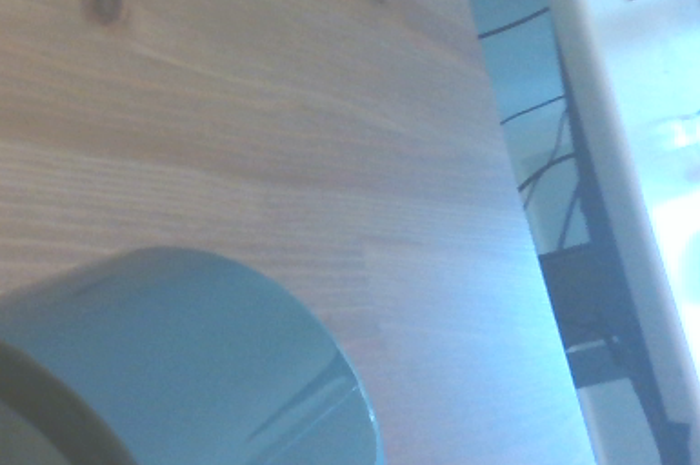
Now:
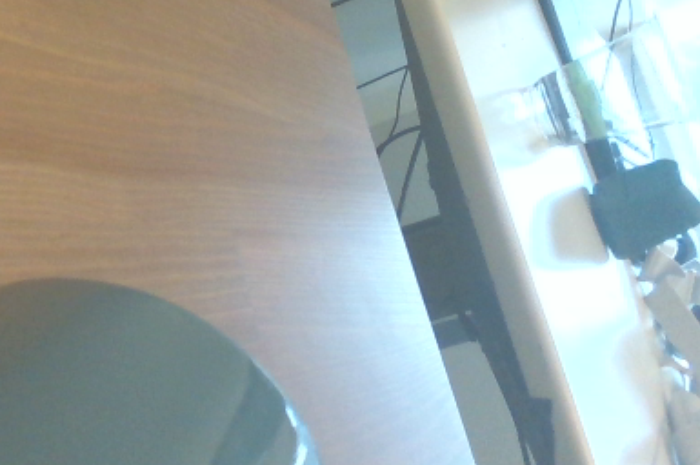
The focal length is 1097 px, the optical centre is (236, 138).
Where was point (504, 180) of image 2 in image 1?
[653, 207]
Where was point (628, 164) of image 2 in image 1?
out of view
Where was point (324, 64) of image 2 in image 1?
[465, 87]
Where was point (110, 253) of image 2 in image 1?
[243, 247]
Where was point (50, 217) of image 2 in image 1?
[192, 212]
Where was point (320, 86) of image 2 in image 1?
[459, 108]
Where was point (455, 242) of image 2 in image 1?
[603, 266]
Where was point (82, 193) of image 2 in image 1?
[222, 194]
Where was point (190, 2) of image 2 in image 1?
[332, 29]
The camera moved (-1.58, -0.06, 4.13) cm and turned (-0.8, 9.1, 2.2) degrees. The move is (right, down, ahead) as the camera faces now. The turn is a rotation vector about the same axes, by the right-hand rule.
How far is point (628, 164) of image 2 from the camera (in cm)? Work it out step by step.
Same point in image 1: out of view, so can't triangulate
Depth ≈ 105.3 cm
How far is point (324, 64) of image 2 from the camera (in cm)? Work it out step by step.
Same point in image 1: (465, 87)
Lens distortion: small
Corrected for the turn = (465, 87) rotated by (0.8, -9.1, -2.2) degrees = (285, 67)
Disparity in x = 285 − 324 = -39 px
Pixels from centre = 285 − 236 = 49 px
Depth = (focal length × move right − pixels from centre × move ahead) ÷ disparity = (1097 × (-1.58) − 49 × 4.13) ÷ (-39) = (-1733.26 − 202.37) ÷ (-39) = -1935.63 ÷ (-39) = 49.6 cm
